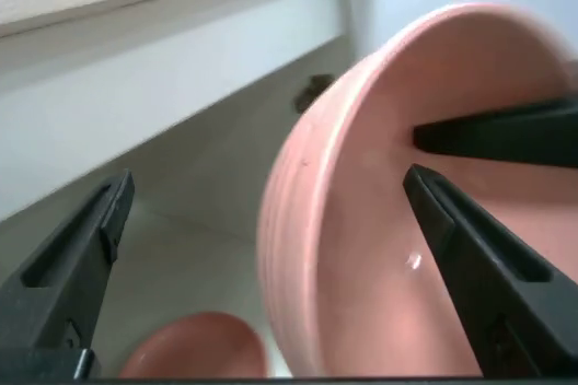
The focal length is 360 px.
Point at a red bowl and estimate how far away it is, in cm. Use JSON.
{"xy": [199, 345], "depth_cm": 38.9}
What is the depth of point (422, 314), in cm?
16.9
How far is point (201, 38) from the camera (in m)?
0.184
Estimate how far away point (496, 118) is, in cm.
14.4
